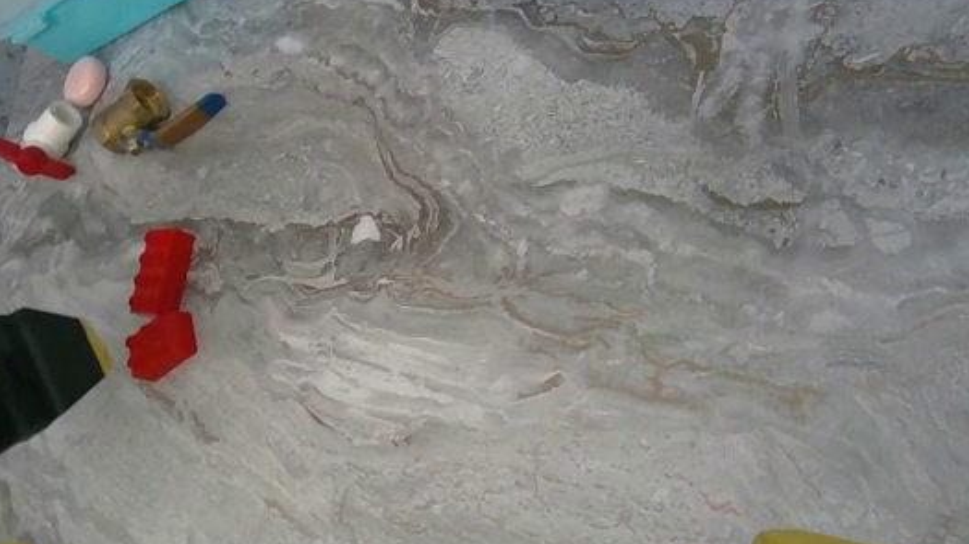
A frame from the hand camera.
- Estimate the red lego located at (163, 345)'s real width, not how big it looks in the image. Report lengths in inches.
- 1.4 inches
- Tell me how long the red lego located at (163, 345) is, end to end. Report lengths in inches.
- 2.1 inches
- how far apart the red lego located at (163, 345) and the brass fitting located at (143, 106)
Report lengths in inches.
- 8.1 inches
